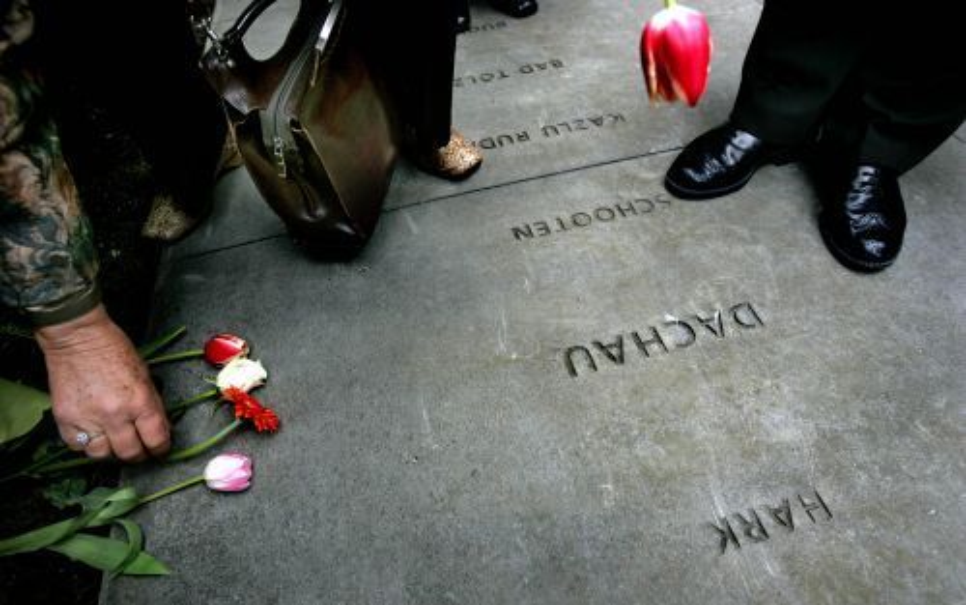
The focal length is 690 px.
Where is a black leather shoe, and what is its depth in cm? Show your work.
Pixel: (719, 163)
Endpoints: (665, 182), (785, 147)
Span in the image = √((785 - 665)² + (182 - 147)²) = 125 px
Physical span ≈ 20.0 cm
Distance = focal length × physical span / span in the image = 690 × 20.0 / 125 = 110.4 cm
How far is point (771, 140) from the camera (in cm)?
112.2
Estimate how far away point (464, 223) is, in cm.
109.9
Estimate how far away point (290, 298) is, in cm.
100.1
